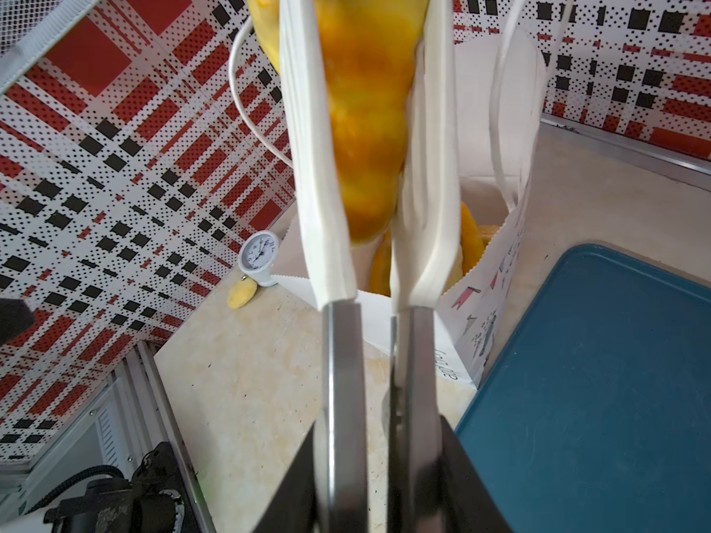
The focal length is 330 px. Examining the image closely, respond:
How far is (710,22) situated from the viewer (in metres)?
0.29

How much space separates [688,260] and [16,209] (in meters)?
0.84

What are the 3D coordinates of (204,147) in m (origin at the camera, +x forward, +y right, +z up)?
(0.574, -0.257, 0.194)

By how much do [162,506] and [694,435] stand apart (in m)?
0.59

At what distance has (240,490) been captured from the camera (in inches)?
18.31

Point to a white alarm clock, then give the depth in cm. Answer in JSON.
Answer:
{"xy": [258, 256], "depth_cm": 58.3}

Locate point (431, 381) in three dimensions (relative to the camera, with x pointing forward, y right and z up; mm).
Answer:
(75, 18, -25)

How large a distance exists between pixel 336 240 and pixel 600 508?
38.2cm

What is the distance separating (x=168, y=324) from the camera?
70.4cm

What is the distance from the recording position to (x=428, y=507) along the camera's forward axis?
0.217ft

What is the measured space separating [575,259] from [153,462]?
2.169 ft

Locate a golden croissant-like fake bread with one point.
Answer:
[370, 119]

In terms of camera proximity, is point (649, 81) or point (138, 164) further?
point (138, 164)

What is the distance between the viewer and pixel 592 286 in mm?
361

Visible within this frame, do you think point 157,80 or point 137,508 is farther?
point 157,80

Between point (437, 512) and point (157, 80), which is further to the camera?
point (157, 80)

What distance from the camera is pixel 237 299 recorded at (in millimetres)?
587

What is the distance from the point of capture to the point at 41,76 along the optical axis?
420 millimetres

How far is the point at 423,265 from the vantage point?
0.08m
